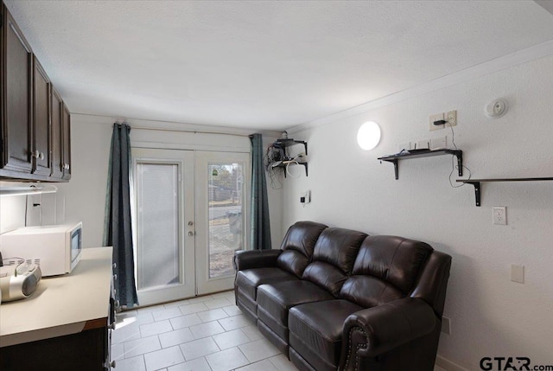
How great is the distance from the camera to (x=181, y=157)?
3.92m

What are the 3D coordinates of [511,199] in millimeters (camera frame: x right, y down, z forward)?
(1626, 95, 1993)

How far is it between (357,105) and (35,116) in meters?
2.77

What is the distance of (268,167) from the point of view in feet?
14.7

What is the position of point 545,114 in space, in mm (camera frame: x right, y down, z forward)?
(1717, -452, 1841)

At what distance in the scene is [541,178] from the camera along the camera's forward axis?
5.62ft

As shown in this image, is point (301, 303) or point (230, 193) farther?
point (230, 193)

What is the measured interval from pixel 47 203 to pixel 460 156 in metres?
4.07

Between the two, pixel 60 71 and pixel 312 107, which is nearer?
pixel 60 71

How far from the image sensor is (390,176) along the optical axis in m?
2.86

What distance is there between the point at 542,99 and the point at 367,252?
1.66 meters

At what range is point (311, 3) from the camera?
1400mm

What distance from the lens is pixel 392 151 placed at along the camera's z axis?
286 cm

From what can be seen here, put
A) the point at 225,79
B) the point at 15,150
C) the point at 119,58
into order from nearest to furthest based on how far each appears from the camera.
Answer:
the point at 15,150, the point at 119,58, the point at 225,79

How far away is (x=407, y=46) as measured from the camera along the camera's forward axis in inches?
72.3

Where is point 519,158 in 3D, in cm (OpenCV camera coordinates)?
(165, -18, 196)

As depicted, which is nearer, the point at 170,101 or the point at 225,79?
the point at 225,79

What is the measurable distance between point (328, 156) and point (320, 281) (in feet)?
5.17

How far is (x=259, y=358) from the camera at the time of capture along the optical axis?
256 centimetres

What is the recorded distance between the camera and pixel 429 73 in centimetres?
228

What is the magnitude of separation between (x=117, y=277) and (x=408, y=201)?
335 centimetres

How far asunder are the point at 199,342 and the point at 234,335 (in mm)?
354

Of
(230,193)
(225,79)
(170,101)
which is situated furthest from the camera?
(230,193)
